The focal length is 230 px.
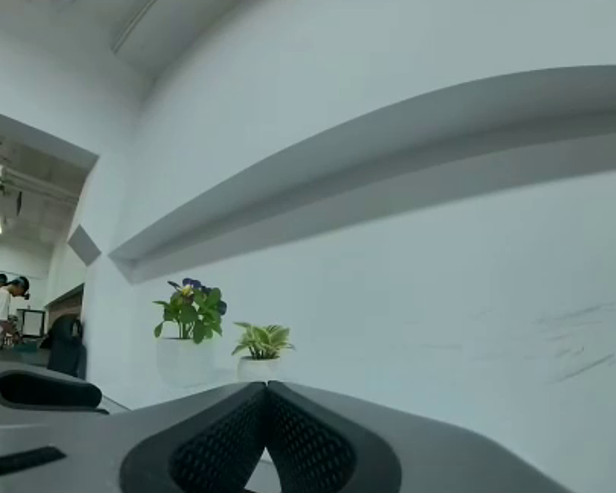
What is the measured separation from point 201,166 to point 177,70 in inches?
50.09

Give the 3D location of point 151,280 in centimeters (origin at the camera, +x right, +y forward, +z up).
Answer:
(-73.5, 91.8, -15.2)

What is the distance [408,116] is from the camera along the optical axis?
0.432 m

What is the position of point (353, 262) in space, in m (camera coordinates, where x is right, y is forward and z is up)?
(0.105, 0.527, -0.036)

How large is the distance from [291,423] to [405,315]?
42.6 centimetres

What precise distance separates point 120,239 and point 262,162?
86.9 cm

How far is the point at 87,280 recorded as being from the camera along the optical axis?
976 millimetres

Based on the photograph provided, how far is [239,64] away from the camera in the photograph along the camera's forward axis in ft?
2.505

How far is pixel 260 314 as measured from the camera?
23.52 inches

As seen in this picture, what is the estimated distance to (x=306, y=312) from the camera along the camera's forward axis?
0.543 m

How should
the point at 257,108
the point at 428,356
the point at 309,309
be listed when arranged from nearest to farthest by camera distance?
1. the point at 428,356
2. the point at 309,309
3. the point at 257,108

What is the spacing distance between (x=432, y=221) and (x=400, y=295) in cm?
17.1

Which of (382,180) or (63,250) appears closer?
(382,180)

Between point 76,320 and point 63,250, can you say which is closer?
point 76,320

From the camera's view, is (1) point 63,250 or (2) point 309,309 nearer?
(2) point 309,309

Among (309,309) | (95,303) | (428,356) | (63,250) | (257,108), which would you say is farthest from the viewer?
(63,250)

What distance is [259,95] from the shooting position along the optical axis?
620 millimetres

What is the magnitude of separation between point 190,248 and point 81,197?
109.2cm

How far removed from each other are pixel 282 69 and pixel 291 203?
41.6cm

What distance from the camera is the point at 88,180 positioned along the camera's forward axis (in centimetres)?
105.7

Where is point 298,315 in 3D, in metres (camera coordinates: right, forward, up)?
(-0.020, 0.549, -0.170)

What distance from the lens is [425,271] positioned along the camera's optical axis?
455 millimetres

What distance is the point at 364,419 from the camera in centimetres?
6.6
